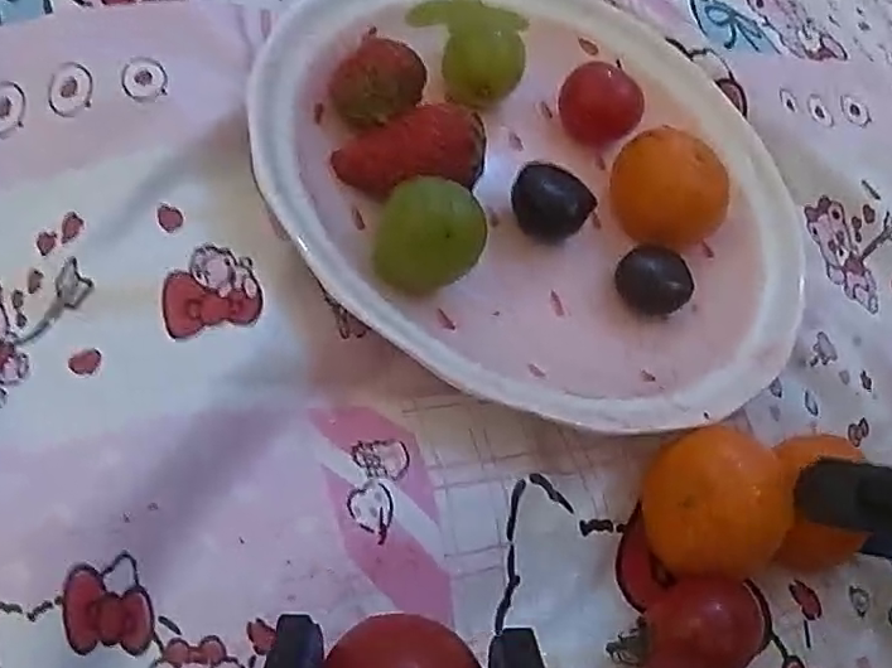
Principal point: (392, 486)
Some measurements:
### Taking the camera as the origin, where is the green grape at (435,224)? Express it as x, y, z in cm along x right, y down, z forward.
(0.9, -6.2, 20.6)

